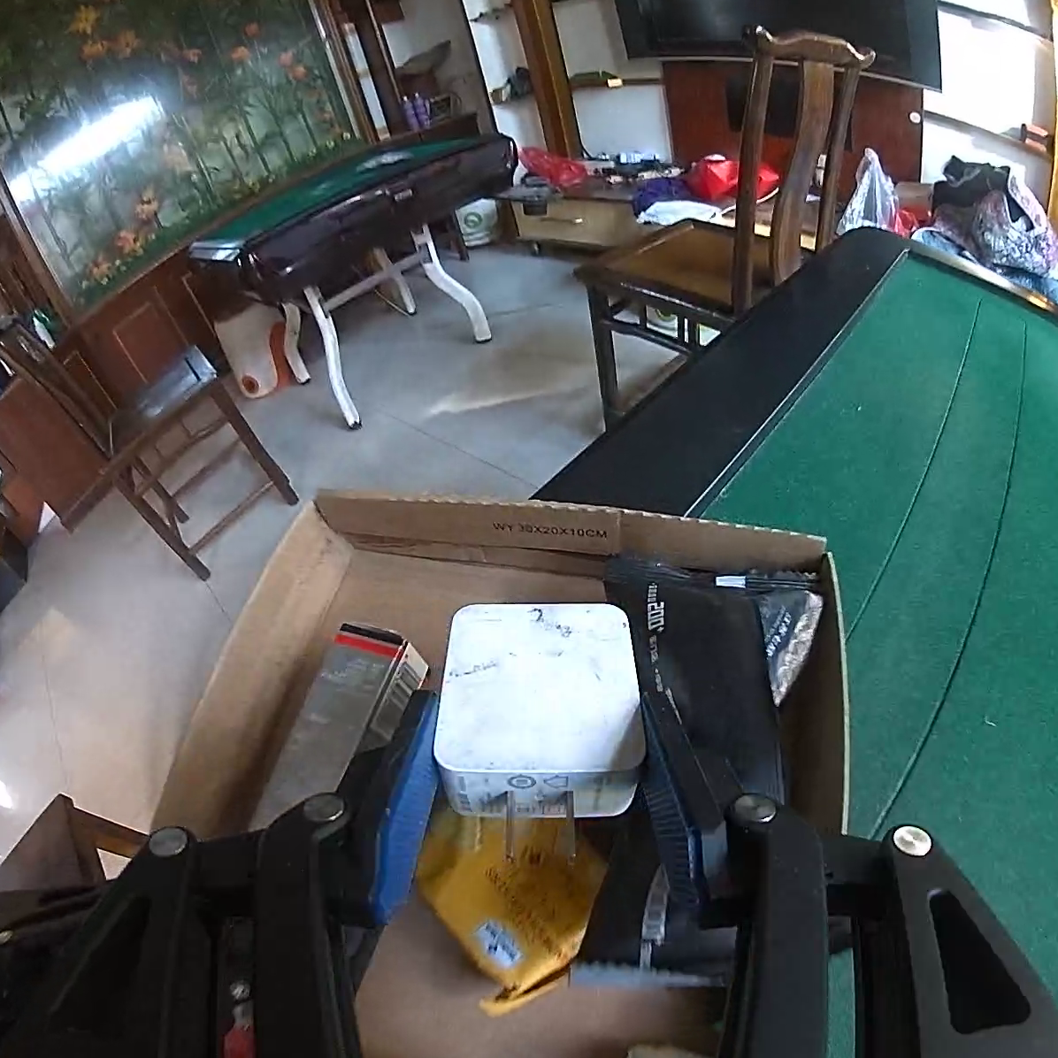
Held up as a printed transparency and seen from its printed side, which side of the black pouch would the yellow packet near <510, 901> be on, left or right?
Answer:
left
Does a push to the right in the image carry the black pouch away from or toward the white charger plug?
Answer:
away from
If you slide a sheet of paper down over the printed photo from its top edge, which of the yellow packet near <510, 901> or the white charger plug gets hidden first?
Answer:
the white charger plug
